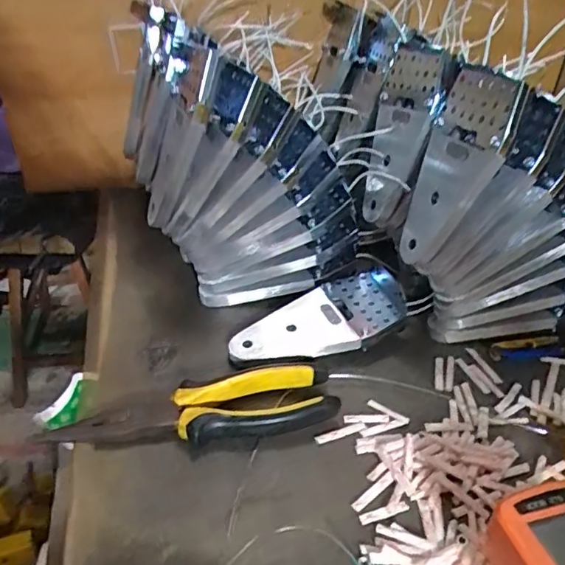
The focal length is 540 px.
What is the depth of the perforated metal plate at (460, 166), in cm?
37.1
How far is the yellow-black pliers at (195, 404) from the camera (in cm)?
35.5
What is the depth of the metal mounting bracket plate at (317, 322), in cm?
43.2
